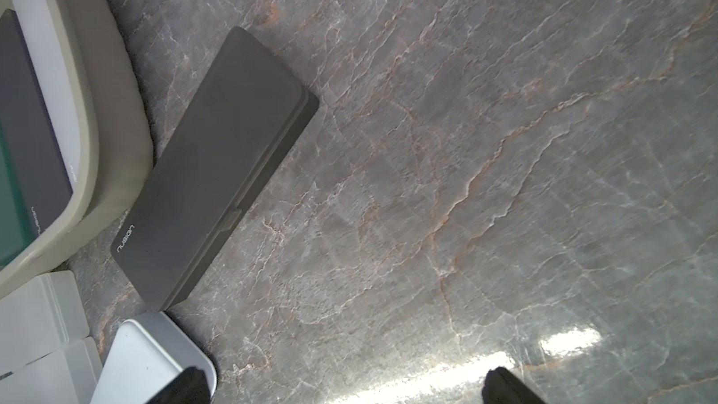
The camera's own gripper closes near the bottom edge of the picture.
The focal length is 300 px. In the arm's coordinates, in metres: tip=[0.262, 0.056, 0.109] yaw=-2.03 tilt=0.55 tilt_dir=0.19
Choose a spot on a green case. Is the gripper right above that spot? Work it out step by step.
Green case: pixel (6, 226)
Going straight down, the gripper lands at: (397, 298)
Error right in the picture ≈ -0.357 m
Error up in the picture ≈ 0.033 m
Picture right, in the arm's axes = (cos(yaw), sin(yaw)) = (cos(-2.03), sin(-2.03)) = (-0.443, -0.896)
Picture up, in the arm's axes = (-sin(yaw), cos(yaw)) = (0.896, -0.443)
Move = error right × picture right + error up × picture up = -0.357 × (-0.443, -0.896) + 0.033 × (0.896, -0.443) = (0.188, 0.305) m
Goal = tip + move = (0.262, 0.056) + (0.188, 0.305) = (0.450, 0.361) m
Distance to move = √(0.188² + 0.305²) = 0.358 m
Lined up (within 0.02 m)? 0.358 ≥ 0.02, so no
